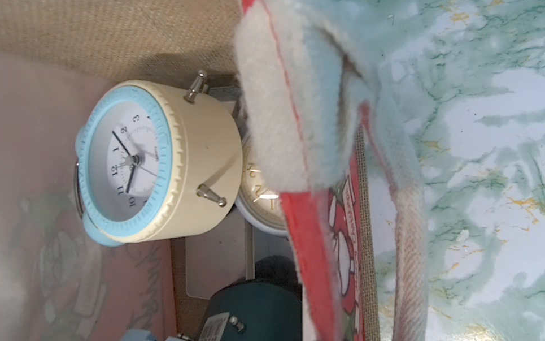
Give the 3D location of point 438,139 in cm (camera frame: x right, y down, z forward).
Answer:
(13.1, -2.3, 28.6)

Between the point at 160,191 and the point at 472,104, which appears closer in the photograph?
the point at 160,191

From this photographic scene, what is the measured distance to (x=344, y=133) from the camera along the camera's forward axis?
0.075 metres

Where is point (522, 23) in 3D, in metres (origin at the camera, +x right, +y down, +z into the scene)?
(0.190, -0.104, 0.266)

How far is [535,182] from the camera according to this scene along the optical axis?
26.7 cm

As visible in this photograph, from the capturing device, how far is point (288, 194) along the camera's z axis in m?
0.076

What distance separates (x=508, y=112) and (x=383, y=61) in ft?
0.329

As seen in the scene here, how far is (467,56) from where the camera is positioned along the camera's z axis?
0.277 m

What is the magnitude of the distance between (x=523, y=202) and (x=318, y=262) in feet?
0.867

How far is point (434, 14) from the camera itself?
284 mm

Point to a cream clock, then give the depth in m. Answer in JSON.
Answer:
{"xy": [132, 163], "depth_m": 0.205}

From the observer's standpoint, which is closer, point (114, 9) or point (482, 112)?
point (114, 9)

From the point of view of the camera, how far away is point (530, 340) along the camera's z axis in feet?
0.892

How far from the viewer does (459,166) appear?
0.282 m

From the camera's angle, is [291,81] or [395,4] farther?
[395,4]

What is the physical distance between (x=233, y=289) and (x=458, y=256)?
0.172 m

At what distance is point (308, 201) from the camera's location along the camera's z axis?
0.243ft

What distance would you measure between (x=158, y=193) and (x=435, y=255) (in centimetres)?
21.4
